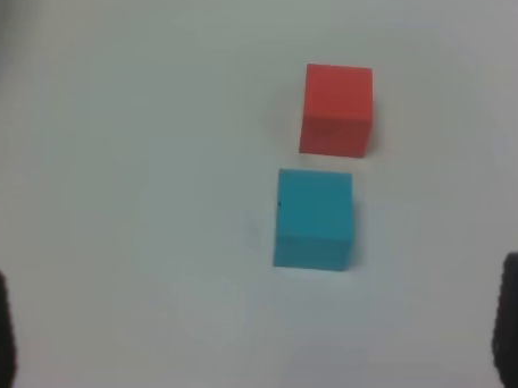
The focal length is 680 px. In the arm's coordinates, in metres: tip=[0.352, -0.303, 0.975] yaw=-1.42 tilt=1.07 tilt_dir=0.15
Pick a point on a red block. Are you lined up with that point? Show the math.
Red block: at (336, 110)
Where the gripper would land, going straight down: below the picture
Offset right in the picture ≈ 0.063 m
Offset up in the picture ≈ 0.195 m
Picture right, in the arm's axes = (cos(yaw), sin(yaw)) = (cos(-1.42), sin(-1.42)) = (0.150, -0.989)
Picture up, in the arm's axes = (-sin(yaw), cos(yaw)) = (0.989, 0.150)
Move = offset right * picture right + offset up * picture up = 0.063 * (0.150, -0.989) + 0.195 * (0.989, 0.150) = (0.202, -0.033) m
Goal = tip + move = (0.352, -0.303) + (0.202, -0.033) = (0.554, -0.336) m
Distance to move = sqrt(0.202^2 + (-0.033)^2) = 0.205 m
Lined up (within 0.02 m)? 0.205 >= 0.02, so no
